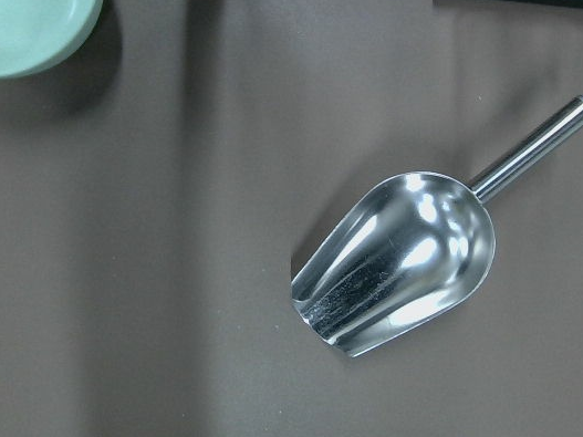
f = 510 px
Operator: From the camera, how far is the surface at (x=445, y=299)?
Robot: 348 mm
Operator: How far is the metal scoop near (x=398, y=259) to the surface at (x=349, y=102)?
Robot: 116 mm
Operator: Quick sanity check: the metal scoop near (x=398, y=259) more than 830 mm out from the camera? (yes/no)
Robot: No
Operator: If you stretched a string from the surface at (x=503, y=347) straight to the surface at (x=85, y=167), how long would it be?
Robot: 328 mm
